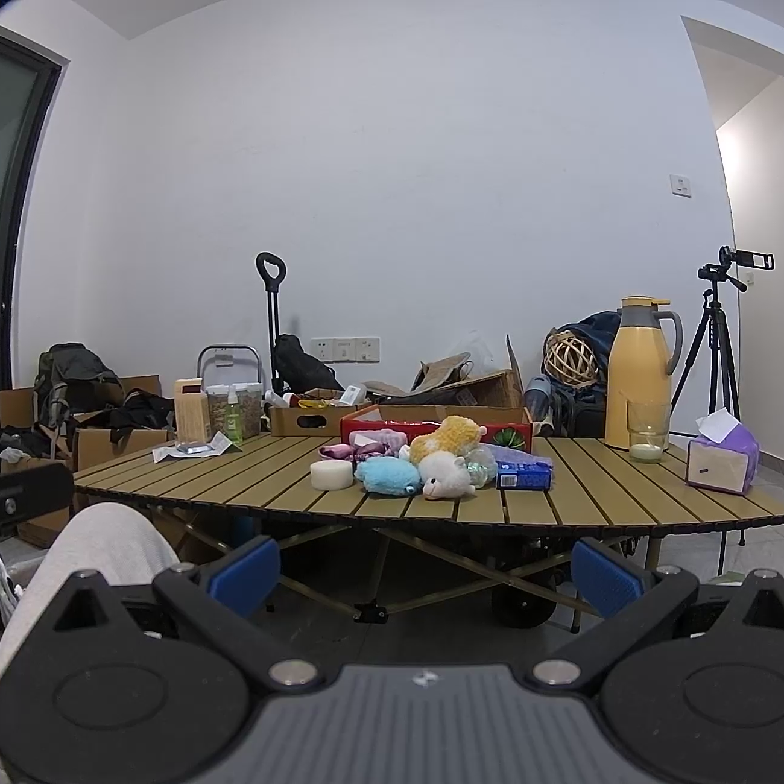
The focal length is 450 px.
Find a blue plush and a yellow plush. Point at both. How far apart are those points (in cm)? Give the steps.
Blue plush: at (383, 474), depth ≈ 57.2 cm
Yellow plush: at (457, 436), depth ≈ 60.3 cm
Offset in the image plane ≈ 10.7 cm
Depth offset = 60.3 - 57.2 = 3.1 cm
Straight-line distance = √(offset in the image plane² + depth offset²) = √(10.7² + 3.1²) = 11.1 cm
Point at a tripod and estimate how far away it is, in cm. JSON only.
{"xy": [712, 325], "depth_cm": 115.9}
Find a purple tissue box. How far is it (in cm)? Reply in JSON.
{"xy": [725, 467], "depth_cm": 53.4}
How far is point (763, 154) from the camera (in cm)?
189.1
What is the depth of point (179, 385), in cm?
89.8
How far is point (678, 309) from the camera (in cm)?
141.8
